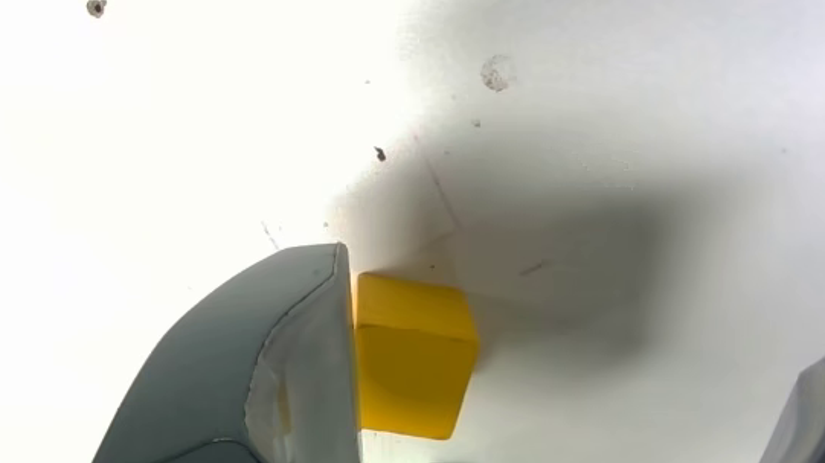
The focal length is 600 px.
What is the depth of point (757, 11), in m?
0.18
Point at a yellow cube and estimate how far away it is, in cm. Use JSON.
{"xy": [414, 355], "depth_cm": 18.8}
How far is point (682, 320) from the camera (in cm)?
22.3
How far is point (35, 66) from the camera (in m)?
0.19
